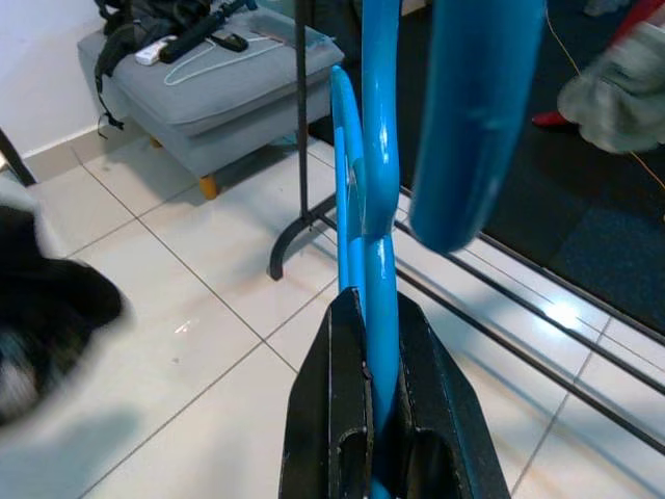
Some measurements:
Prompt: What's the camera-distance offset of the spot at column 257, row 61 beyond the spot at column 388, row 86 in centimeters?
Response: 80.1 cm.

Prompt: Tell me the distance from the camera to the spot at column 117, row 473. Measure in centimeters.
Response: 67.7 cm.

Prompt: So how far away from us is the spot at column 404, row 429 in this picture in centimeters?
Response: 6.6 cm.

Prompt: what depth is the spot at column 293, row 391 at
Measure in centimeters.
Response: 7.5 cm.

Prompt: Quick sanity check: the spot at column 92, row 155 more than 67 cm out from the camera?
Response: Yes.

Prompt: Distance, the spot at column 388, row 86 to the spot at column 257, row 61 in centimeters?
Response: 89.2 cm.

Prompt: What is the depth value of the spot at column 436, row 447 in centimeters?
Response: 6.3 cm.

